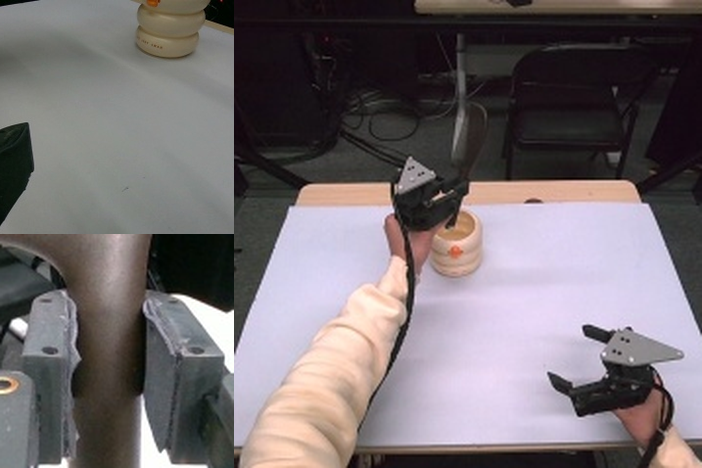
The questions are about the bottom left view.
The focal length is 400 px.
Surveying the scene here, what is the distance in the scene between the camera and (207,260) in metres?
1.346

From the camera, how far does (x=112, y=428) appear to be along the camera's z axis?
0.104 metres

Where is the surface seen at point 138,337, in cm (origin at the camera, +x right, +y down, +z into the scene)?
(0.5, -0.4, 10.3)

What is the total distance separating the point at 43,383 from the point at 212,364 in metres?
0.033

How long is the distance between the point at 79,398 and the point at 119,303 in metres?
0.026

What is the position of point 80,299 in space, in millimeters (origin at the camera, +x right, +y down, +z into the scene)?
(-9, -13, 98)

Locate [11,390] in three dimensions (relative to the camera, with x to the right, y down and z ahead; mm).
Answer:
(-19, 7, 72)

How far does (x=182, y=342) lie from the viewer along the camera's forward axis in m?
0.085

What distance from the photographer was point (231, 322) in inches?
19.57

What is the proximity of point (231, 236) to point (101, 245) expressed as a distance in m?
1.249

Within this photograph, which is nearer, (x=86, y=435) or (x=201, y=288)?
(x=86, y=435)

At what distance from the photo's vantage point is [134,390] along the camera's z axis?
0.344ft

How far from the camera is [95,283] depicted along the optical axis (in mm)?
97

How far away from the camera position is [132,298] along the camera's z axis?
100 millimetres

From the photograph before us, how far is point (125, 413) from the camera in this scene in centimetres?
10.4

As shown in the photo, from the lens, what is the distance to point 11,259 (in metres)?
1.152

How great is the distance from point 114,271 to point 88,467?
0.050m
